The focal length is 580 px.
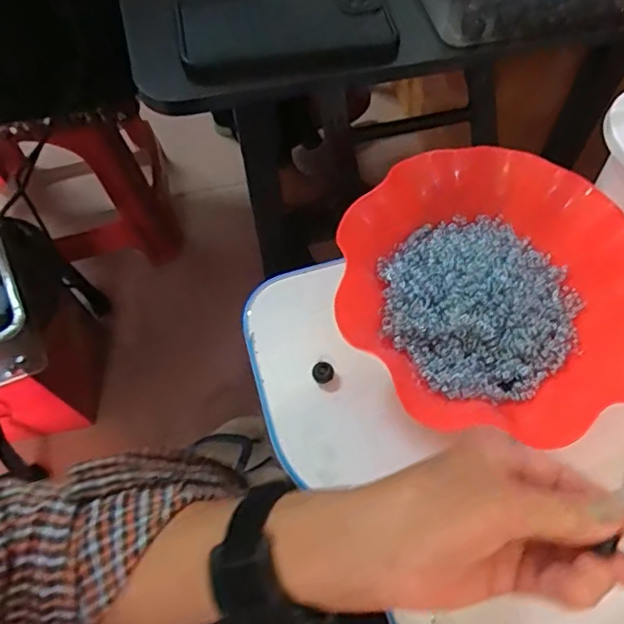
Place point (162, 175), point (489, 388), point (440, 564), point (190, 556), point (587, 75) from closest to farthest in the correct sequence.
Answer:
point (440, 564) < point (190, 556) < point (489, 388) < point (587, 75) < point (162, 175)

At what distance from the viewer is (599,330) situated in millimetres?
410

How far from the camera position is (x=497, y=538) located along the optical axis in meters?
0.263

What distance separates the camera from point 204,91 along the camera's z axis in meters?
0.417

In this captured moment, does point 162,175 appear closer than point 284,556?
No

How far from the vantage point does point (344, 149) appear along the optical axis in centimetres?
60.2

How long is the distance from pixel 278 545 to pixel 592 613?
20.9 cm

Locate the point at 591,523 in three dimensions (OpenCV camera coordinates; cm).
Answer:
(13.3, 9.9, 26.3)

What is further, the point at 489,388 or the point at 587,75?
the point at 587,75

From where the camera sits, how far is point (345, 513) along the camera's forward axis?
0.279 meters

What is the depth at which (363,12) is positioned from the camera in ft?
1.469

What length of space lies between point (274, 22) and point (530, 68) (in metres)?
0.284

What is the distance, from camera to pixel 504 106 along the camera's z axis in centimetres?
59.5

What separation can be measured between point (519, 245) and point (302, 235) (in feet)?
0.953

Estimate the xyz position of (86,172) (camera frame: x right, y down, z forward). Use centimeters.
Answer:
(-51.4, -33.1, 140.4)

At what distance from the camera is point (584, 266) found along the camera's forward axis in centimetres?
42.9

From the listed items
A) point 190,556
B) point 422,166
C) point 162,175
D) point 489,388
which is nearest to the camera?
point 190,556

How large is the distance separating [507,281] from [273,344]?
0.182 m

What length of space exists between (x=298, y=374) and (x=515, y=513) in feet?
0.672

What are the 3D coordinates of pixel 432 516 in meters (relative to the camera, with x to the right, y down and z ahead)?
(0.056, 0.092, 0.263)

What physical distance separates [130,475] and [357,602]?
148 mm

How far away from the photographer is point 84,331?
1181mm
